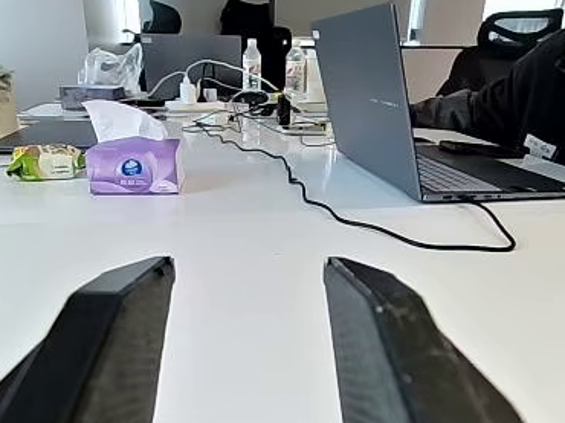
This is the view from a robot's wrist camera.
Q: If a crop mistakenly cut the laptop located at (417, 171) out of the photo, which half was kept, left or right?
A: Left
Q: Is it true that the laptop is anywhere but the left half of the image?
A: Yes
